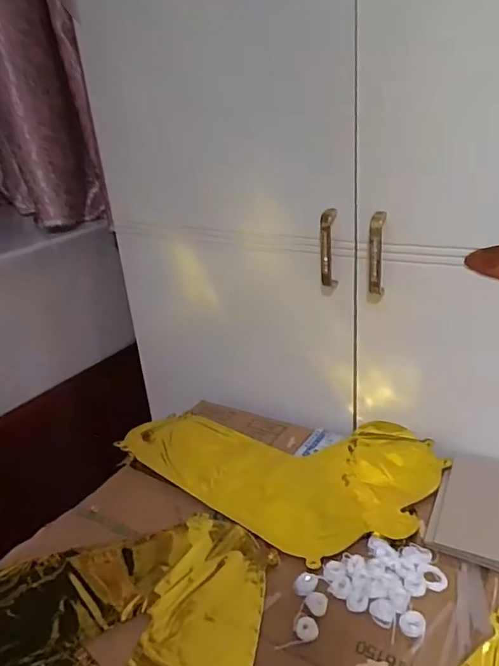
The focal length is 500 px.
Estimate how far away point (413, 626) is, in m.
0.45
